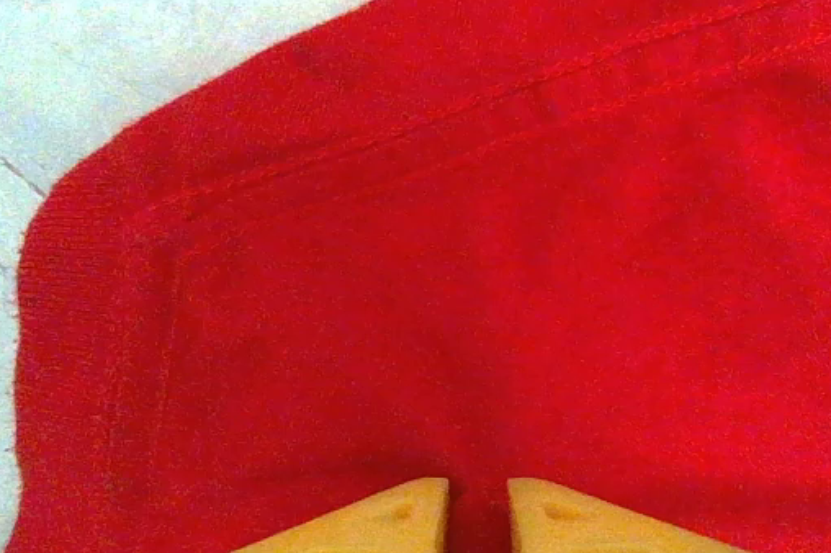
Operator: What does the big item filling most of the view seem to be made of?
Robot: Knitted or woven cloth
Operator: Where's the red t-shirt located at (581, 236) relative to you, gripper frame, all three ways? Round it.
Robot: Right: 0.02 m; up: 0.03 m; forward: 0.03 m
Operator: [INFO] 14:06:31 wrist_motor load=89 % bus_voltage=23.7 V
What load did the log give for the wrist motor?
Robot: The log gave a wrist motor load of 89 %.
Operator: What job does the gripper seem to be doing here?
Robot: Probably handling or folding a garment
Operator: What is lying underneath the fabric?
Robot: A pale, whitish surface
